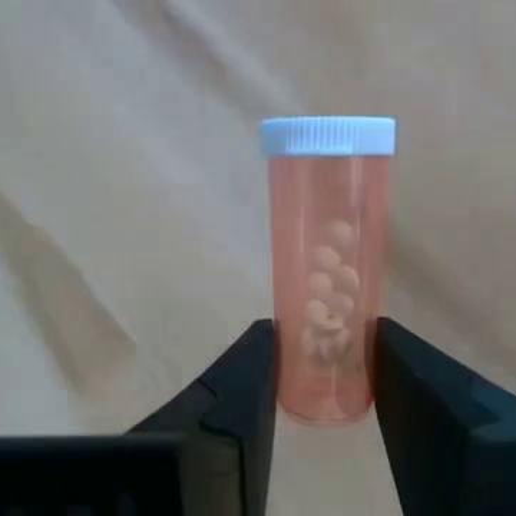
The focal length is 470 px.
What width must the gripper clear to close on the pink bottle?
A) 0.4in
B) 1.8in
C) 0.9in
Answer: C)
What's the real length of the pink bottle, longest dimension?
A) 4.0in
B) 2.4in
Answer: B)
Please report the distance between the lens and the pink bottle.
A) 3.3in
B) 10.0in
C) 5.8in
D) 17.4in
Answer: A)
